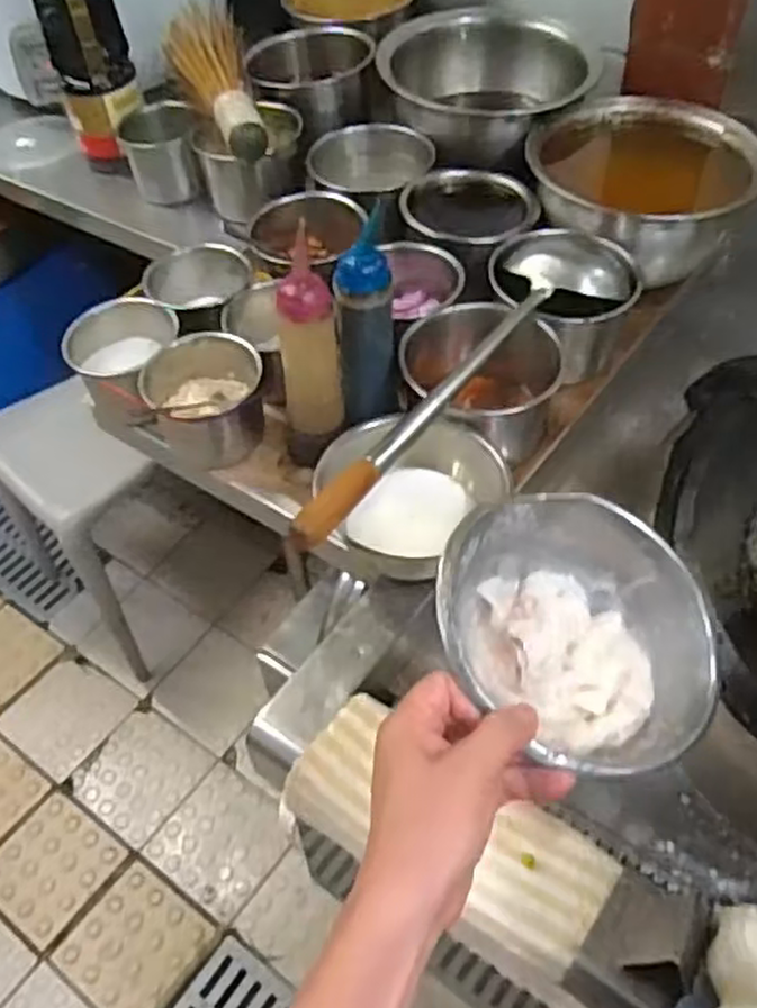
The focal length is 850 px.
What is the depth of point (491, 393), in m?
0.80
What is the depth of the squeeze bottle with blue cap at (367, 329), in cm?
80.0
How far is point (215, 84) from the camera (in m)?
1.01
